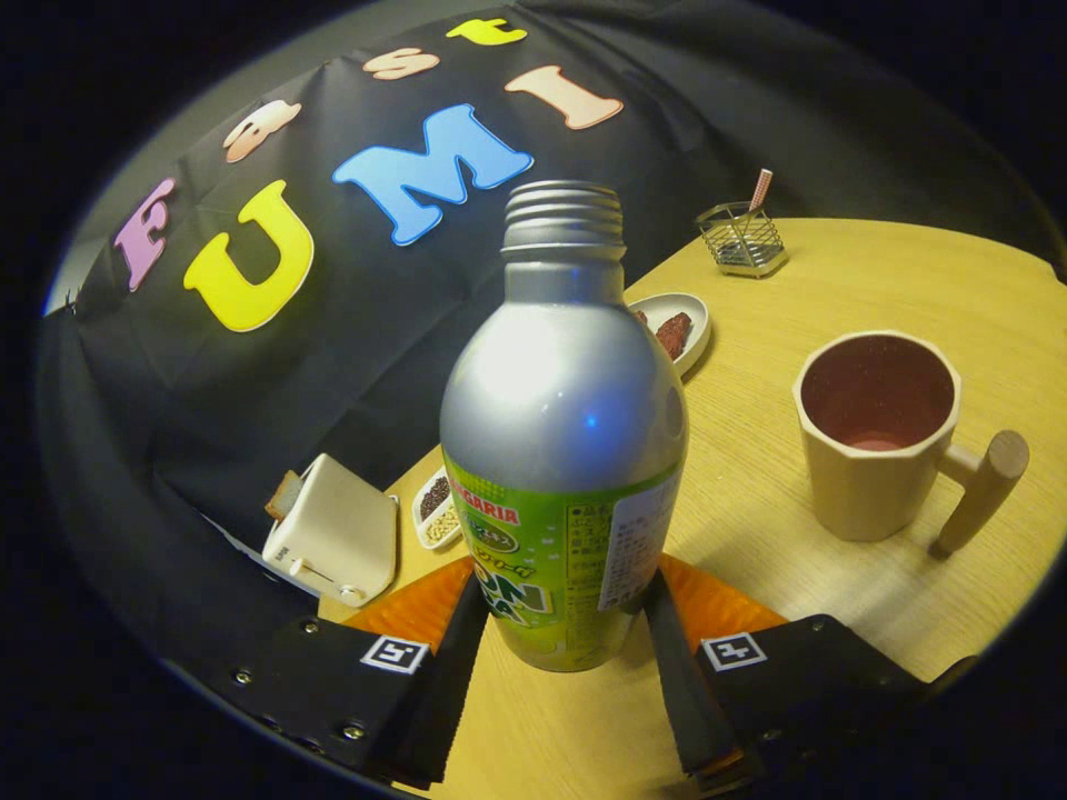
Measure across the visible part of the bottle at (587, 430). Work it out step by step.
Actual span ≈ 5.8 cm
Opposite edges: (442, 401), (685, 450)
Span in the image = √((685 - 442)² + (450 - 401)²) = 248 px
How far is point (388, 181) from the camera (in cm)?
48.0
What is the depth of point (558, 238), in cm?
7.2
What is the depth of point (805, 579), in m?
0.159
